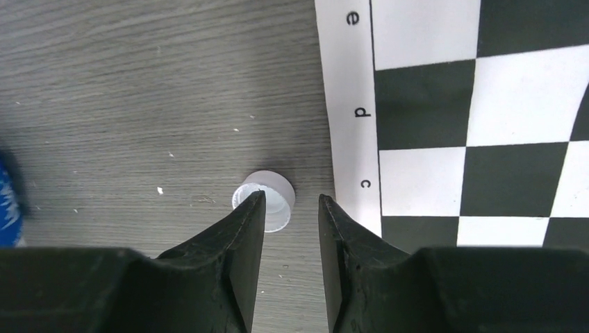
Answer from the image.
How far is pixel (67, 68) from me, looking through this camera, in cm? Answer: The camera is 15.7 cm from pixel (67, 68).
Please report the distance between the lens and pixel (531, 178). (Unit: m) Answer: It's about 0.129 m away.
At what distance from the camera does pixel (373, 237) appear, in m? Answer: That's 0.091 m.
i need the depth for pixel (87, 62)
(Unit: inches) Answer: Roughly 6.0 in.
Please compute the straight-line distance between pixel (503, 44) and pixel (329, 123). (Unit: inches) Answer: Roughly 2.8 in.
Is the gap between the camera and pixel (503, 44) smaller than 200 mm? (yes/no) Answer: Yes.
